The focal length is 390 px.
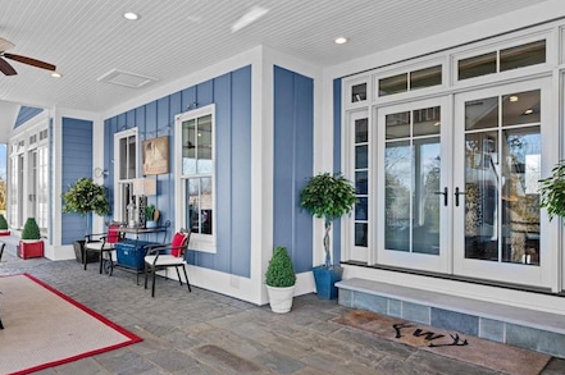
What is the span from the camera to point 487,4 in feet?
12.6

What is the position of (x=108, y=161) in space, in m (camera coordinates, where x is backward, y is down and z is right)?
(-7.78, -0.53, -3.64)

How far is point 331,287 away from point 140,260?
2.95m

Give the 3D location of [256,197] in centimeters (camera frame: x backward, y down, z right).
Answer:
(-461, 13, -32)

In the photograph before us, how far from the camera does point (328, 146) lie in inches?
211

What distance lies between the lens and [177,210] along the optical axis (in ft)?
19.4

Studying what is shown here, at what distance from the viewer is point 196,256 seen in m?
5.46

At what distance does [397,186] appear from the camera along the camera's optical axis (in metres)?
4.92

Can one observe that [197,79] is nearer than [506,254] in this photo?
No

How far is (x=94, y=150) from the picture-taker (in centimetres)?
797

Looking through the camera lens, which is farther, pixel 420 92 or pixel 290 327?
pixel 420 92

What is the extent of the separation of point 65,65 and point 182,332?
4099 mm

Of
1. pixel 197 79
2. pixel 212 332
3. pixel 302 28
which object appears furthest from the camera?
pixel 197 79

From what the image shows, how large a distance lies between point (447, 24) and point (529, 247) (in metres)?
2.40

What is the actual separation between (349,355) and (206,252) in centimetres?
272

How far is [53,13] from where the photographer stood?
12.3 feet

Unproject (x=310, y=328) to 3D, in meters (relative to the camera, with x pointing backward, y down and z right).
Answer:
(-3.78, 1.39, 0.27)

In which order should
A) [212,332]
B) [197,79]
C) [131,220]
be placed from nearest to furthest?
[212,332] → [197,79] → [131,220]

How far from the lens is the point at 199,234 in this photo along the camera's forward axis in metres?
5.49

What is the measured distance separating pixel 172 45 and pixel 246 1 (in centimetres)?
139

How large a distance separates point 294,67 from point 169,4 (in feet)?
6.07

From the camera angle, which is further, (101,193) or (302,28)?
(101,193)

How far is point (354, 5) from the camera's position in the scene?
3.80m
